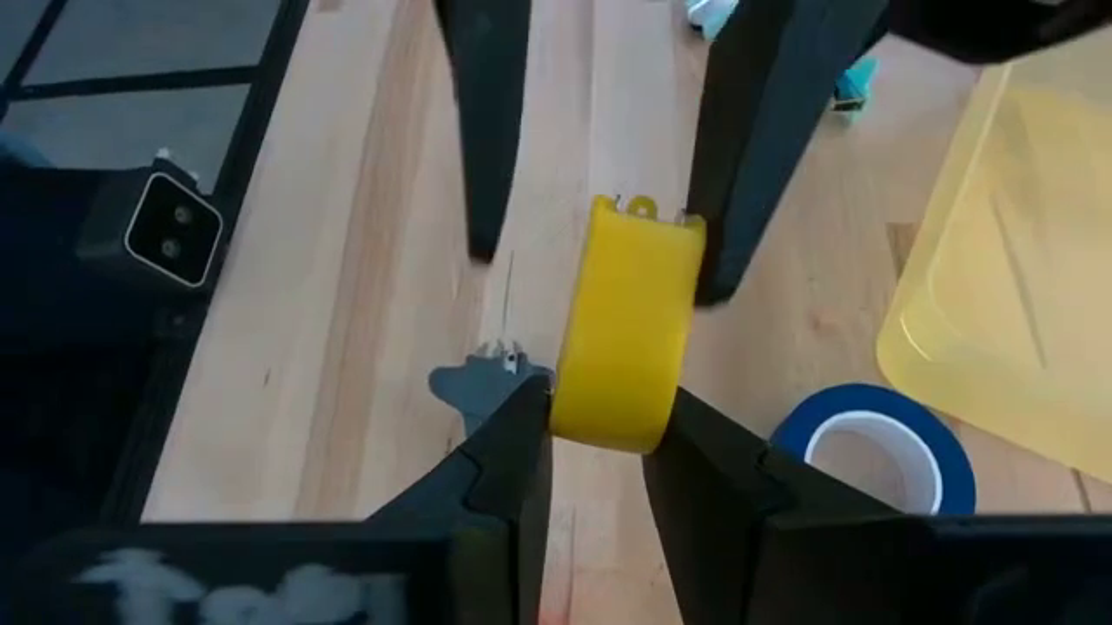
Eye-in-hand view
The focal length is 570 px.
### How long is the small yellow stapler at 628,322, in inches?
About 1.4in

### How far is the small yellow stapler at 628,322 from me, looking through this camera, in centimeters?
About 8.2cm

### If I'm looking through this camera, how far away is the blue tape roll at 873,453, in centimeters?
About 20.9cm

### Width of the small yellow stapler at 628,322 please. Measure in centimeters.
About 1.7cm

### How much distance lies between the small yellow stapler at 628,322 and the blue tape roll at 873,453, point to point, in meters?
About 0.174m

